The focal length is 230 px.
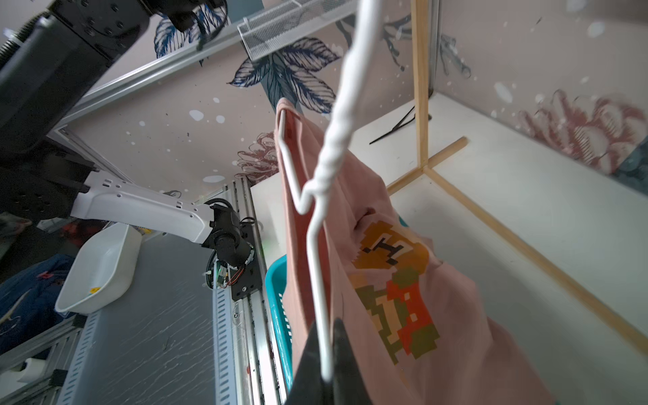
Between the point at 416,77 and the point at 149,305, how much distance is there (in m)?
0.79

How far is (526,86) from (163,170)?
102.1 cm

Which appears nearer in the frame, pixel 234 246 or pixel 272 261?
pixel 234 246

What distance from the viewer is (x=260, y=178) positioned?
0.84 metres

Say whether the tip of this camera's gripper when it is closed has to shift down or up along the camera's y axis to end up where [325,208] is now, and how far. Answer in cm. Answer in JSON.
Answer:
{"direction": "up", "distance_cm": 4.7}

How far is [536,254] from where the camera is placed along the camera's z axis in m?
0.40

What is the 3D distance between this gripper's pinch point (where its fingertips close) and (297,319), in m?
0.01

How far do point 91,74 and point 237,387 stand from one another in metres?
0.49

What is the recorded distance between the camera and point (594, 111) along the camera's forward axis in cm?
46.3

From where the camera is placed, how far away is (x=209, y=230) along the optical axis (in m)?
0.46

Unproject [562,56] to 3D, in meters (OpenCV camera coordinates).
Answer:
(0.497, -0.280, 0.473)

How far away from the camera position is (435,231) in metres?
0.48

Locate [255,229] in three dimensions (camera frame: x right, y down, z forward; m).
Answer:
(-0.193, 0.076, 0.630)

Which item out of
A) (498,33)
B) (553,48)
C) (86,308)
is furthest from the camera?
(86,308)

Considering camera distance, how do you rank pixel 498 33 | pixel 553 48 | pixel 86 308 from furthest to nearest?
pixel 86 308, pixel 498 33, pixel 553 48

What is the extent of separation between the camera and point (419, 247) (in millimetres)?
292

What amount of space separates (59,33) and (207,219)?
0.30 metres

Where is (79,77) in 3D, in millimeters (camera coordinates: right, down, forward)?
(-282, -131, 260)

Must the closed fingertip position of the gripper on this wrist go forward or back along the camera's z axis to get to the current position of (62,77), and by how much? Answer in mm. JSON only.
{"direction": "forward", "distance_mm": 158}

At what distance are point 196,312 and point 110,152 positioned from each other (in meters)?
0.47

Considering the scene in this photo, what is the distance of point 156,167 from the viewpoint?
688 mm

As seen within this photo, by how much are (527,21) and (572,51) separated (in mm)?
113

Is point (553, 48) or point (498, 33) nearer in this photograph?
point (553, 48)

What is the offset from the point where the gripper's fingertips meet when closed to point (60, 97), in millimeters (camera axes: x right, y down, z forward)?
(-309, -162, 169)

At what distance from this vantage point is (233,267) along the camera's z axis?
0.56m

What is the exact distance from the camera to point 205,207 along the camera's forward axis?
469 mm

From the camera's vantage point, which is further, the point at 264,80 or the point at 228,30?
the point at 264,80
